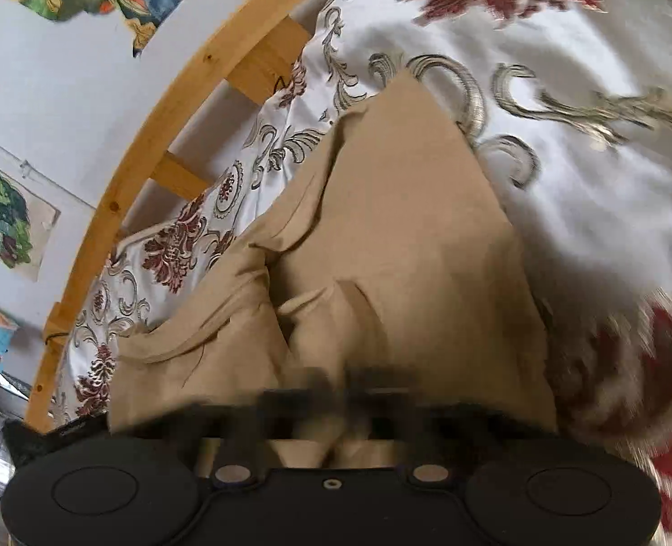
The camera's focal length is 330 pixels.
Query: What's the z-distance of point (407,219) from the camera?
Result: 0.172 metres
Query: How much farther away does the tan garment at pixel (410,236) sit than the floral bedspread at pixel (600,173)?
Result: 0.064 metres
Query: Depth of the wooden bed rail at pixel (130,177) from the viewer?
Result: 0.444 metres
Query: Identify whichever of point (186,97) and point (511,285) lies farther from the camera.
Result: point (186,97)
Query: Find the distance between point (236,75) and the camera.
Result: 0.380 metres
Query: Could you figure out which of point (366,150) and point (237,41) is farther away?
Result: point (237,41)
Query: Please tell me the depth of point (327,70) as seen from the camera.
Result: 0.272 metres
